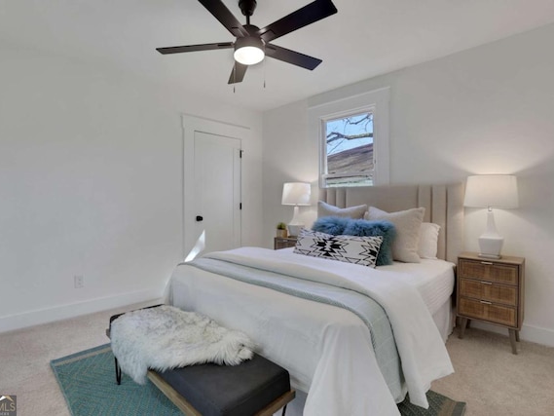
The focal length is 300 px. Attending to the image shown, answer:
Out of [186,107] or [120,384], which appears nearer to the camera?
[120,384]

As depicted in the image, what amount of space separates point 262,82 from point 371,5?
5.25 feet

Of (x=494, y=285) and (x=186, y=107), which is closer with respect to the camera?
(x=494, y=285)

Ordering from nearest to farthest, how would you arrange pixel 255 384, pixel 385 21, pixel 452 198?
pixel 255 384 < pixel 385 21 < pixel 452 198

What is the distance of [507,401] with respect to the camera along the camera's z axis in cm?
181

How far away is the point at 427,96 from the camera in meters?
3.10

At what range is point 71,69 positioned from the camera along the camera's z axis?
9.62ft

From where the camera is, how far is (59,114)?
2876mm

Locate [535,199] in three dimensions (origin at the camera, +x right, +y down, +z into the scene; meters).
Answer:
(2.12, -0.07, 2.57)

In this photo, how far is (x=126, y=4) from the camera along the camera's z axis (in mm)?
2086

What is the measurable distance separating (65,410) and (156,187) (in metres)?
2.39

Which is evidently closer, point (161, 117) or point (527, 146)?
point (527, 146)

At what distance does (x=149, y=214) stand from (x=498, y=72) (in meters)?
3.76

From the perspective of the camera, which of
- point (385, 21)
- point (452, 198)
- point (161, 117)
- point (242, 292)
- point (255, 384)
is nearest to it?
point (255, 384)

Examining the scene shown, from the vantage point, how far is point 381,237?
2.49 metres

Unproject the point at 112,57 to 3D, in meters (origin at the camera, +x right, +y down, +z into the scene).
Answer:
(-1.61, -1.47, 2.89)

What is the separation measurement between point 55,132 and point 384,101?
3403 mm

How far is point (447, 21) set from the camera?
2388mm

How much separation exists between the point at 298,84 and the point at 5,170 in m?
3.07

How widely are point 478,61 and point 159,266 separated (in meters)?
3.92

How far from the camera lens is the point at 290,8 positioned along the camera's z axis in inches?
85.4

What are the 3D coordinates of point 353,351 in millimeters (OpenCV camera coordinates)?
(321, 599, 1277)

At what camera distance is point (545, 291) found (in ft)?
8.31
